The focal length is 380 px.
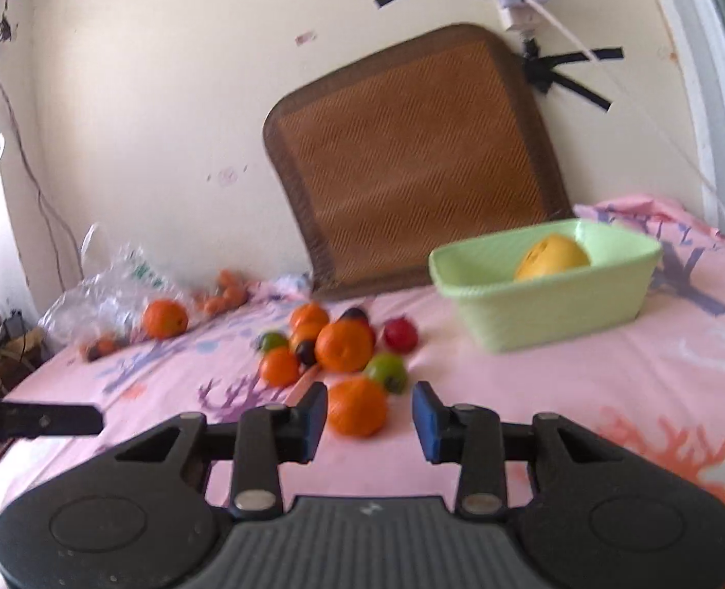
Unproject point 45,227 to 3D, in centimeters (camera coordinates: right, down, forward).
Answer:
(-81.2, -17.3, 72.3)

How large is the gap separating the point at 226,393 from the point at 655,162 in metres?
0.624

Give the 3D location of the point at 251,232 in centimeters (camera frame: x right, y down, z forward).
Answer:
(-18.9, -10.7, 63.2)

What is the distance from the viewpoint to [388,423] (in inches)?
8.76

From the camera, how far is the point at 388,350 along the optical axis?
0.308m

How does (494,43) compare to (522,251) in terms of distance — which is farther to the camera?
(494,43)

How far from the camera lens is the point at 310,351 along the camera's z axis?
30.6 cm

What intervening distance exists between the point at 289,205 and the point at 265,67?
0.771 ft

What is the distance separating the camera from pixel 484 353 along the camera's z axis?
26.5cm

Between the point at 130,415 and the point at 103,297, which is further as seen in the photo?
the point at 103,297

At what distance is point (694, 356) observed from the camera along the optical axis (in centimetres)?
17.3

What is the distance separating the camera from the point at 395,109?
0.484m

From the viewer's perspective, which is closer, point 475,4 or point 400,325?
point 400,325

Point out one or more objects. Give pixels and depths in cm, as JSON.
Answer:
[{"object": "green tomato", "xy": [387, 371], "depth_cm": 24.2}, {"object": "tangerine", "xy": [358, 406], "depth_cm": 20.8}]

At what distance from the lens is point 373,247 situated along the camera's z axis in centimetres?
56.3

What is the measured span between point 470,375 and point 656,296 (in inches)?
7.32

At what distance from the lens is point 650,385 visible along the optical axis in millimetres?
171

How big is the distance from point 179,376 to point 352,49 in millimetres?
494
